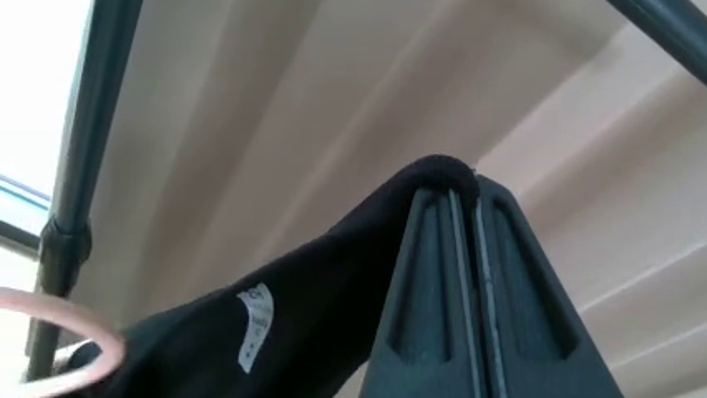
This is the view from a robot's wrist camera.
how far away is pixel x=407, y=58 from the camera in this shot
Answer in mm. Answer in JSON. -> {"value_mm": 526}
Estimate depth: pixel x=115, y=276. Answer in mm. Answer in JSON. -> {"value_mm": 912}
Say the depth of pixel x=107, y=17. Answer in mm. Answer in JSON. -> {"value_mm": 276}
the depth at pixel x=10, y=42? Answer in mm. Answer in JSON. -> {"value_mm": 948}
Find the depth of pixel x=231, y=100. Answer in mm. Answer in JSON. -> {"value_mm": 585}
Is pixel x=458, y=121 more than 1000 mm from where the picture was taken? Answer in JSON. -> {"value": false}
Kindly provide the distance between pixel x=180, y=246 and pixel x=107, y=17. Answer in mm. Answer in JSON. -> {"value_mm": 540}
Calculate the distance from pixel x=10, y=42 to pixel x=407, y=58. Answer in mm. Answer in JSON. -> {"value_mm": 746}
